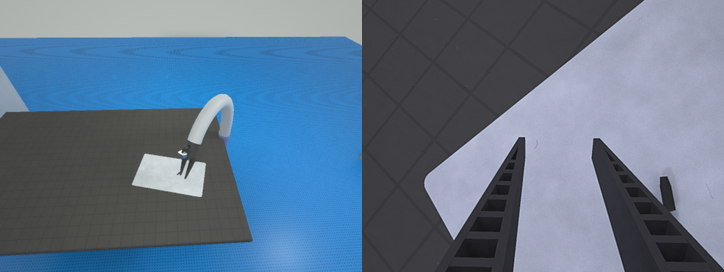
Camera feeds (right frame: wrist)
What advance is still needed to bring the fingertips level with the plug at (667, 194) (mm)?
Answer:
24 millimeters
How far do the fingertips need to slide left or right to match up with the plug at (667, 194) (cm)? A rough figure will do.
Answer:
Right by 8 centimeters
